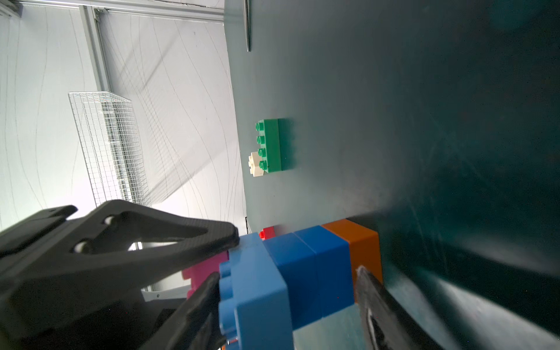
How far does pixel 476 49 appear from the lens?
2.36 inches

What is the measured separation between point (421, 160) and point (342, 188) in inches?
2.26

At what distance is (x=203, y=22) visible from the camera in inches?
28.54

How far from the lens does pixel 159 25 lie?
69.1 centimetres

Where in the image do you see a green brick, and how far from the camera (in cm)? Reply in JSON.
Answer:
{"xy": [271, 145], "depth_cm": 25.0}

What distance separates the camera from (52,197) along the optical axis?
2.138ft

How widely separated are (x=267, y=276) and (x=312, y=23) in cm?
16.4

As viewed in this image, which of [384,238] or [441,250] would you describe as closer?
[441,250]

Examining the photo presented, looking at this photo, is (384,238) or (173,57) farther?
(173,57)

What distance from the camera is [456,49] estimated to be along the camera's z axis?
0.212ft

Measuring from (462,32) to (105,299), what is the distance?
0.175 meters

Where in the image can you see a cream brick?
[255,165]

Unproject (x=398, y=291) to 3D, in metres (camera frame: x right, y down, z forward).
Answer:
(0.057, 0.056, 0.098)

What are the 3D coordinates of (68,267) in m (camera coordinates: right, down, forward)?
(-0.093, 0.038, 0.085)

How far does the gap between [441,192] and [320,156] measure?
9.0 centimetres

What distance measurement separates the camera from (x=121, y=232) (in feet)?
0.404

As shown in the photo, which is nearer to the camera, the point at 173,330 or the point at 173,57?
the point at 173,330

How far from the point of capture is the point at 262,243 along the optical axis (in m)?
0.107

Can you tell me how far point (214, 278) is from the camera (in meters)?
0.093

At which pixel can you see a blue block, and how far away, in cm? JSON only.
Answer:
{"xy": [318, 266], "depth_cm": 9.1}
